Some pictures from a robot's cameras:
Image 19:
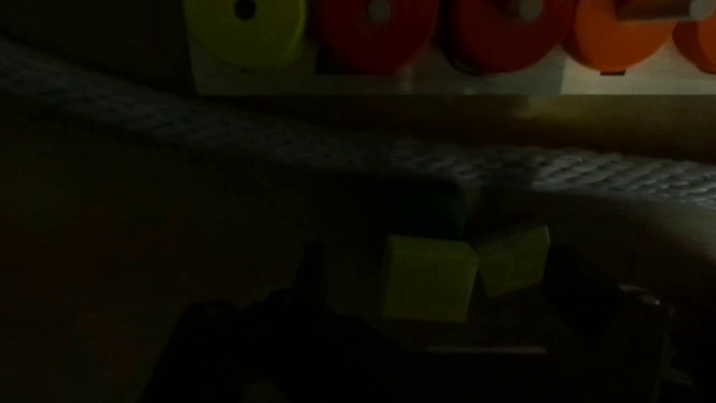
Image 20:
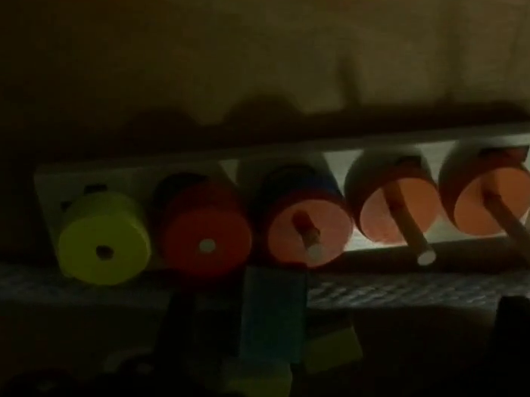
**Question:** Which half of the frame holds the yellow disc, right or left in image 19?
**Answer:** left

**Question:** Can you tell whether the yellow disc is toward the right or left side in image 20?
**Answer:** left

